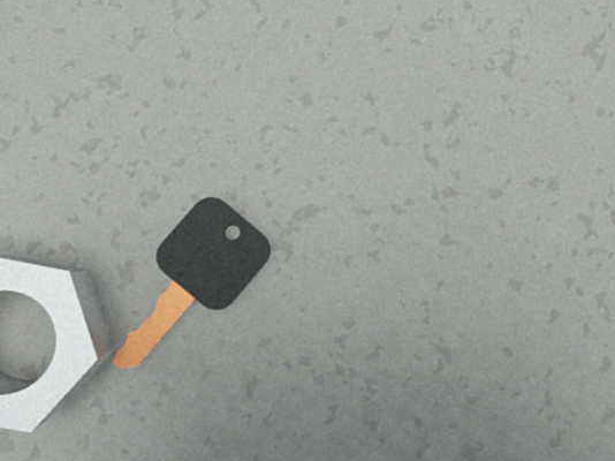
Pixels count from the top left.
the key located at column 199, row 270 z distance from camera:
18.1 centimetres
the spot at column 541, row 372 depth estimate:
19.0 centimetres
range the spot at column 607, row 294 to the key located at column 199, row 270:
12.0 centimetres
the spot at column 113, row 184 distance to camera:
18.4 centimetres
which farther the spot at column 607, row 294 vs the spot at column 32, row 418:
the spot at column 607, row 294
